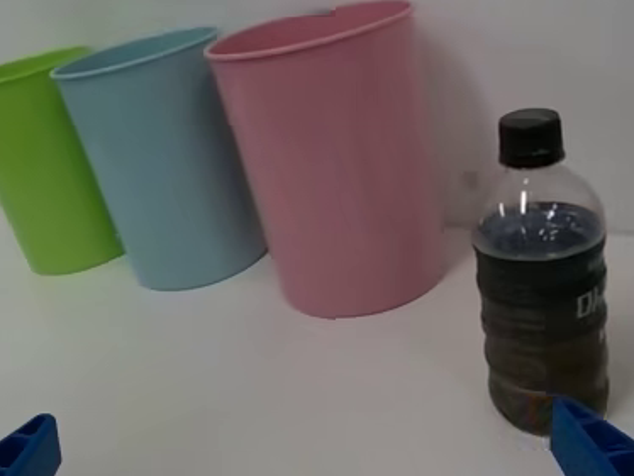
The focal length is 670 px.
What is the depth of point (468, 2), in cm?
53.7
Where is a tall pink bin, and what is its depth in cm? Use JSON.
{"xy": [333, 138], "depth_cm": 47.2}
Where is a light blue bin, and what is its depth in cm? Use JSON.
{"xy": [156, 134], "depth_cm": 57.8}
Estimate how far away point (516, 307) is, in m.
0.35
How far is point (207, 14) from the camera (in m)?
0.67
